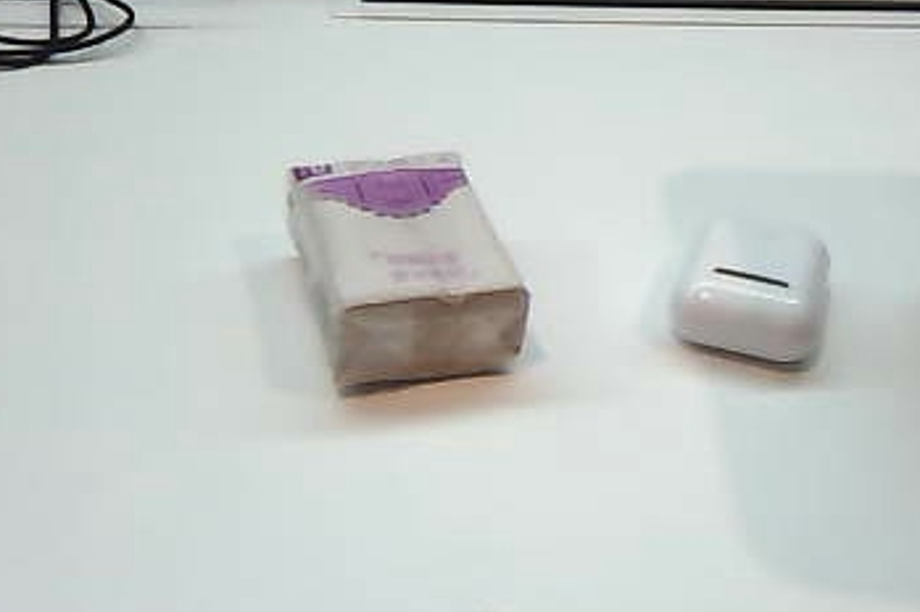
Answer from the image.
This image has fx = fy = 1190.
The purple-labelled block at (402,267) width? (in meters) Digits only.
0.056
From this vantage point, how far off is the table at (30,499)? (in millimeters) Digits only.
283
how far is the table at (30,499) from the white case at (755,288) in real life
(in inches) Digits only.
7.5
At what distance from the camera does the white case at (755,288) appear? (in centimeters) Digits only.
33.3
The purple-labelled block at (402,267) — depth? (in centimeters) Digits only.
31.7
